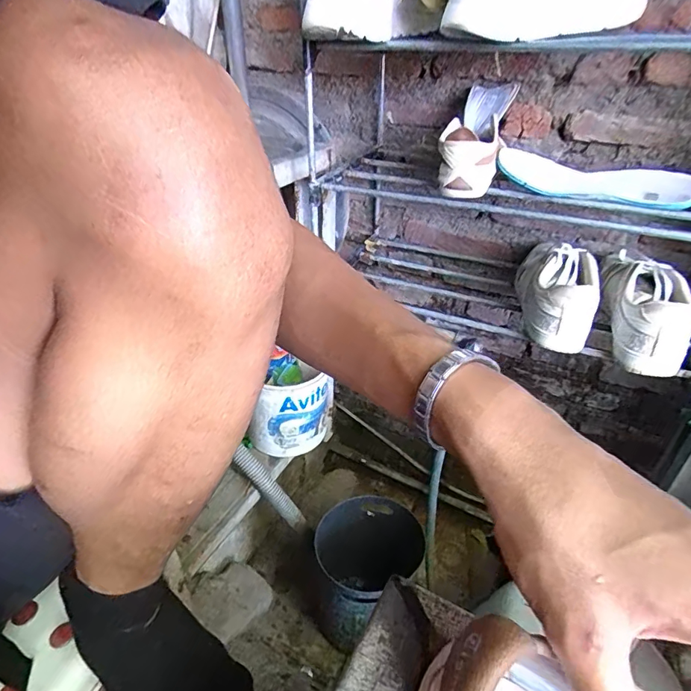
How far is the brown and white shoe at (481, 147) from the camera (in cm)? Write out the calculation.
Opposite edges: (486, 85), (454, 198)
Physical span parallel to the image plane ≈ 17.0 cm
Span in the image = √((486 - 454)² + (198 - 85)²) = 117 px
Focal length ≈ 450 px
Distance = focal length × physical span / span in the image = 450 × 17.0 / 117 = 65.4 cm
